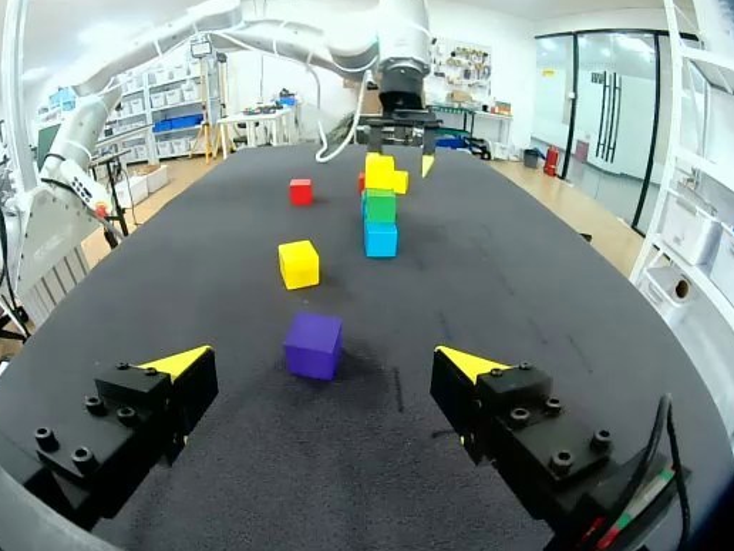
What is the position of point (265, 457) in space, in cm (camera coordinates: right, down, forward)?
(-5.1, 10.1, 13.5)

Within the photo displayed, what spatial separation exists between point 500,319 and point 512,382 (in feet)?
0.610

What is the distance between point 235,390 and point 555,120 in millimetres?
5305

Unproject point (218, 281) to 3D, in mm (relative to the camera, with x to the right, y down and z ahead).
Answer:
(-140, 8, 262)

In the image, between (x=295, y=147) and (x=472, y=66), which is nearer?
(x=295, y=147)

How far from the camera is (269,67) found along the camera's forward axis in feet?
11.512

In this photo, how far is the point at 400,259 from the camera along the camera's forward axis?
0.311 meters

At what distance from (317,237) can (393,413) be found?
0.229m

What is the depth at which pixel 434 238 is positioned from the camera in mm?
353

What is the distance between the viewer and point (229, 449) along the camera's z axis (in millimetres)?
135

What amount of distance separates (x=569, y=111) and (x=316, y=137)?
399.0 centimetres

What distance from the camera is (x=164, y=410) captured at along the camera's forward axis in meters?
0.060

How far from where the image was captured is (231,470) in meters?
0.124

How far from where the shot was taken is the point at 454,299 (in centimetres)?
26.1

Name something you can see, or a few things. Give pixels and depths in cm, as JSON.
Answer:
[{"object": "purple cube", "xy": [313, 345], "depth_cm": 17.0}]

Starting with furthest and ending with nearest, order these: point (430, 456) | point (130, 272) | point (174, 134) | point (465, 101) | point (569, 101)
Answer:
point (465, 101), point (174, 134), point (569, 101), point (130, 272), point (430, 456)

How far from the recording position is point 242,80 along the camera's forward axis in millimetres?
3576

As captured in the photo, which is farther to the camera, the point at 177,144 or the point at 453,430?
the point at 177,144
